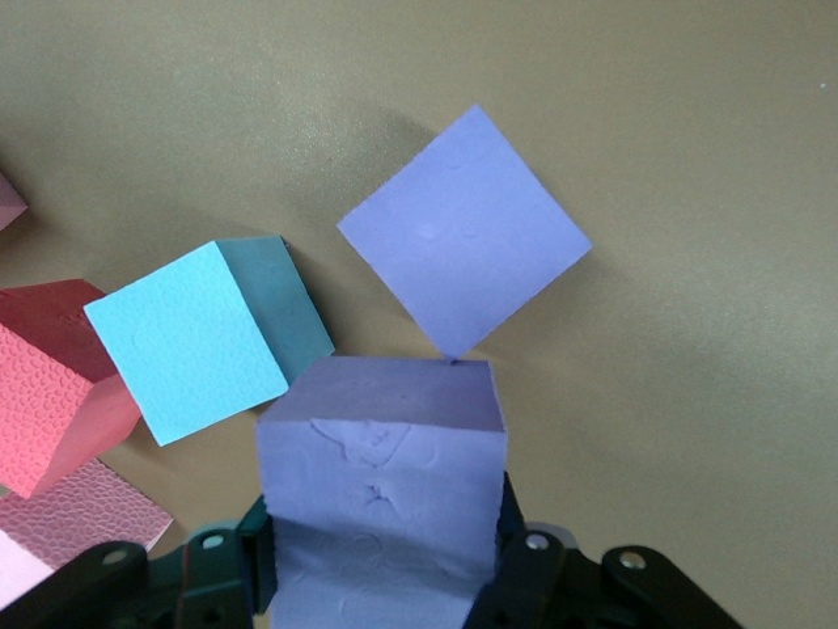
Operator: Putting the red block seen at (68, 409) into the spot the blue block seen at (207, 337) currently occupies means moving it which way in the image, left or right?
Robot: Right
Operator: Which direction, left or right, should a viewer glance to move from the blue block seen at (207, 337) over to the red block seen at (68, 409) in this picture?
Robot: Left
